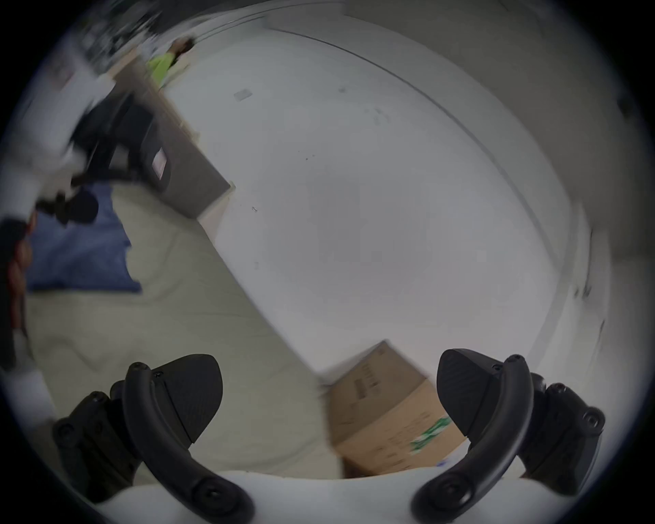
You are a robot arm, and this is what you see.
farthest of the surface at <249, 228> and the surface at <348, 381> ... surface at <249, 228>
the surface at <336, 168> distance from viewpoint (cm) ... 136
d(the surface at <249, 228>, the surface at <483, 178>) (cm) ... 216
viewer distance to the surface at <212, 222> (cm) ... 129
the surface at <214, 153> range from camera (cm) ... 138
the surface at <483, 178> depth (from camera) (cm) ... 138
the surface at <469, 288> camera range (cm) ... 122
